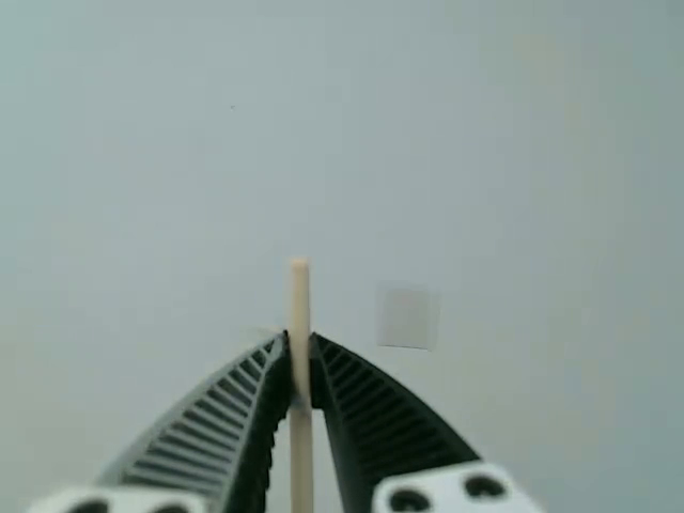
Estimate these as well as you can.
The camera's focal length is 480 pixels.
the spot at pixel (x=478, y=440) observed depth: 479 millimetres.
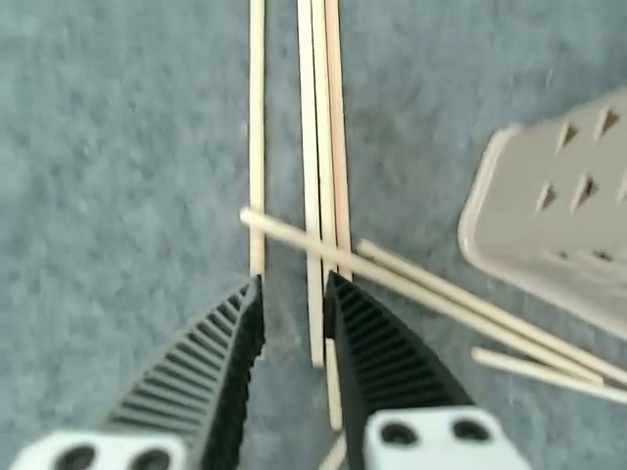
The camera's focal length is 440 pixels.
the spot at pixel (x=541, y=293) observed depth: 207 millimetres.
